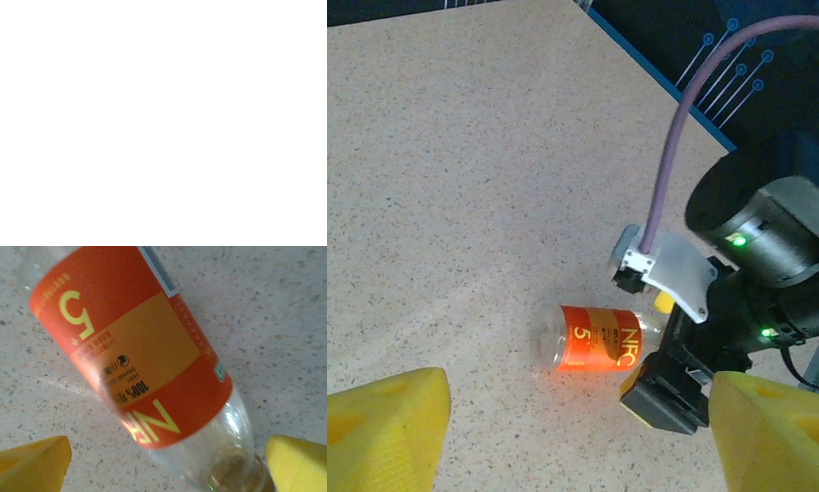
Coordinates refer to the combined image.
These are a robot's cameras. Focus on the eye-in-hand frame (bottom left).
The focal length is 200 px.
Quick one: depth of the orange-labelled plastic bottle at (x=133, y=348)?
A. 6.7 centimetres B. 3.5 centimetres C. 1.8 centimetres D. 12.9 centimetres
A
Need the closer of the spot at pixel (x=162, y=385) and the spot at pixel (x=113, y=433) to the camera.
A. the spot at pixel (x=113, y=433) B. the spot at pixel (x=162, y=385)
B
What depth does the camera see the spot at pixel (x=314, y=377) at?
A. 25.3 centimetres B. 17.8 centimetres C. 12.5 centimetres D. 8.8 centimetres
C
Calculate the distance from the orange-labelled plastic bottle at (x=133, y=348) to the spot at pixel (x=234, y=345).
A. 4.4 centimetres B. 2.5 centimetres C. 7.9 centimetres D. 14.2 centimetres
C
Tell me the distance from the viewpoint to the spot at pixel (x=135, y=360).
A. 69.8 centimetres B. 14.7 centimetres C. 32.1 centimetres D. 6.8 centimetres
D
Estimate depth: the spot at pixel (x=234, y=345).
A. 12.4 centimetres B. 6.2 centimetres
A
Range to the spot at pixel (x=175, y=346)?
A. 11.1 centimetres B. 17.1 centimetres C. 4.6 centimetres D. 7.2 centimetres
D
